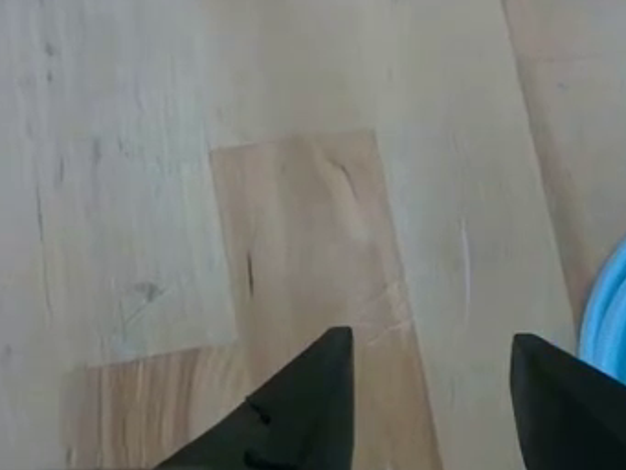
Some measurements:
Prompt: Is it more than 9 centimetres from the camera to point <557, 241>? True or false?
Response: True.

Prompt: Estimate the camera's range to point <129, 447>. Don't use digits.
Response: Fourteen centimetres.

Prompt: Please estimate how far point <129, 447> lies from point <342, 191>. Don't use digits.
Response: Eight centimetres.

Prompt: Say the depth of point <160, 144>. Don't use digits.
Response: Fifteen centimetres.

